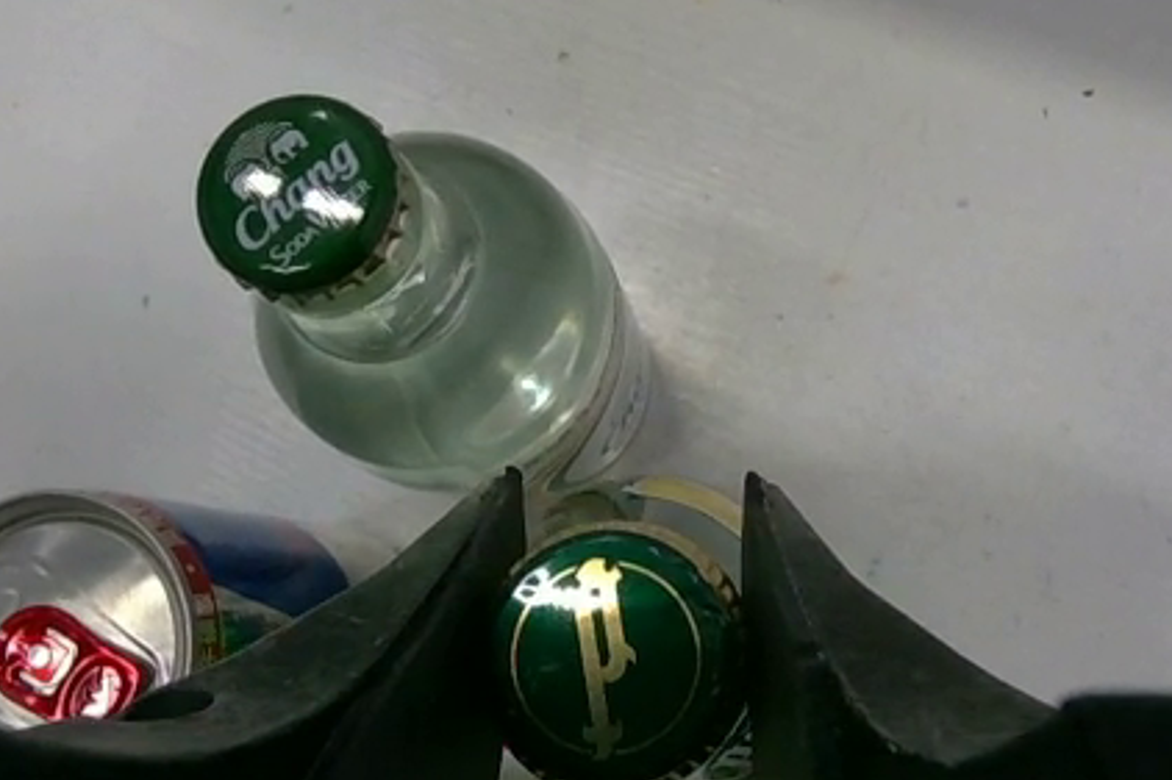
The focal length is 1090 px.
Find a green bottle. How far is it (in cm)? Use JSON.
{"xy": [445, 326], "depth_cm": 17.3}
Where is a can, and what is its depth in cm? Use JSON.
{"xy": [56, 603], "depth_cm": 16.9}
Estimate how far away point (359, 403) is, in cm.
18.3
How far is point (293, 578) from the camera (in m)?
0.219
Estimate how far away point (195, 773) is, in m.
0.032
